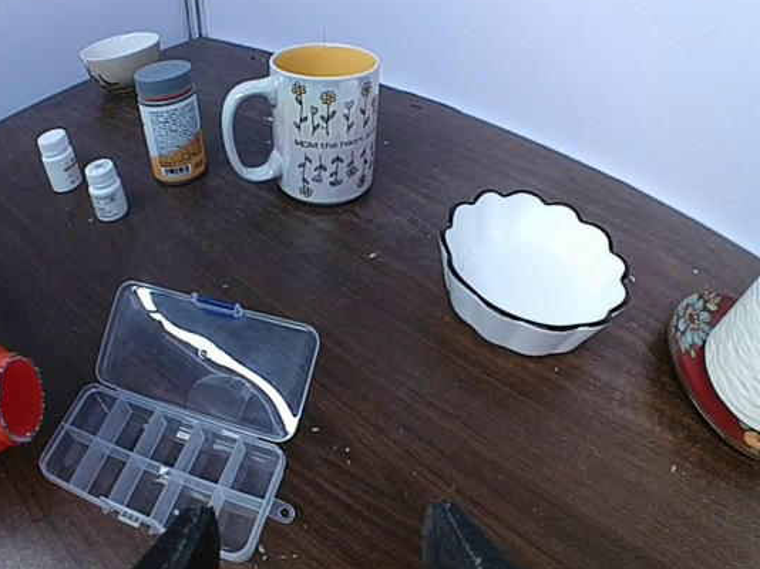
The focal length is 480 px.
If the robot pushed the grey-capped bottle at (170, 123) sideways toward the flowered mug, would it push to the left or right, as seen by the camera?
right
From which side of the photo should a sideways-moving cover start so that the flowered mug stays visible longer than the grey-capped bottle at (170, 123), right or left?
left
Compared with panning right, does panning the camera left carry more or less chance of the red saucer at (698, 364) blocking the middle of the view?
less
